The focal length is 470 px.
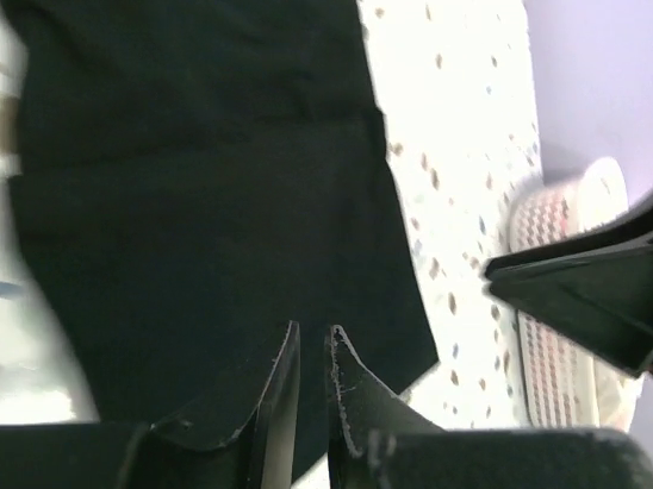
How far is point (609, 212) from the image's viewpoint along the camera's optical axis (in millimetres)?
605

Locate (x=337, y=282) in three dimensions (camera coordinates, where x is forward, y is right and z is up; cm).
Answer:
(30.9, 0.8, -2.5)

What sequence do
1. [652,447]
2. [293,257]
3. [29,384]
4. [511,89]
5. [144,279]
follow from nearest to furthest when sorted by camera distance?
[29,384], [144,279], [293,257], [511,89], [652,447]

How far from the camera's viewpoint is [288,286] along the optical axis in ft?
0.913

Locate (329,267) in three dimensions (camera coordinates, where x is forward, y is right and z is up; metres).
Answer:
(0.304, 0.002, -0.015)

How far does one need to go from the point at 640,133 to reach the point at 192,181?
60.6cm

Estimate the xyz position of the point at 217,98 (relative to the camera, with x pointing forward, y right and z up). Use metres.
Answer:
(0.246, -0.057, 0.077)

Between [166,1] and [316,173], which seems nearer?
[166,1]

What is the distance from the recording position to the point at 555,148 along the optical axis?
651mm

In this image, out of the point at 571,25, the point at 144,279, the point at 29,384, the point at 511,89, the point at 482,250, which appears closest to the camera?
the point at 29,384

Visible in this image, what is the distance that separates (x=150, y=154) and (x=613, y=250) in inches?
8.89

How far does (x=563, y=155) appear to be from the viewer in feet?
2.132

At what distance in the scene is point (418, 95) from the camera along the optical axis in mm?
406

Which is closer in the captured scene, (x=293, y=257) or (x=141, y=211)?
(x=141, y=211)

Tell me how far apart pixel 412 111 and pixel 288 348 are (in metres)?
0.324

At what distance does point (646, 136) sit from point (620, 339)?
489 mm

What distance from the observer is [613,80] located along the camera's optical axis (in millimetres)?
599

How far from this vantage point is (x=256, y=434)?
72 millimetres

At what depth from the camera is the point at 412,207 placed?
15.53 inches

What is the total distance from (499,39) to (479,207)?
0.212 m

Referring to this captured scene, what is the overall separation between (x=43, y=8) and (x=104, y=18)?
0.024 m

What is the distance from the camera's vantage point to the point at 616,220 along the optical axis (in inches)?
10.28

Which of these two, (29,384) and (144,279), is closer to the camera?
(29,384)
